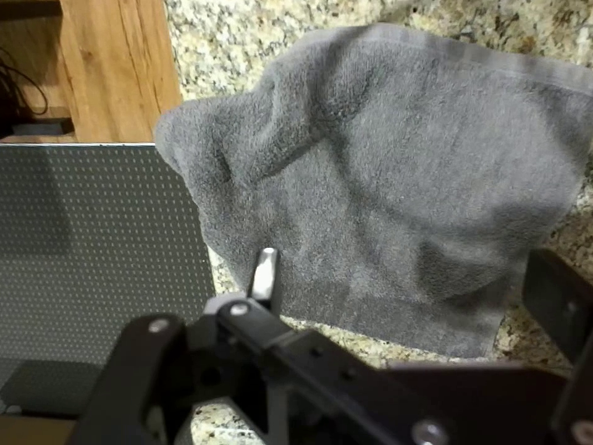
What is the distance between the camera and the spot at (249, 188) in inches? Tell me briefly.
Somewhere near 16.2 in.
100 in — is the spot at (65, 167) closer than that to the camera? True or false?
True
How far off is the grey towel at (393, 167) from the spot at (291, 343) in inches? Tell me briefly.
Straight line: 11.7 in.
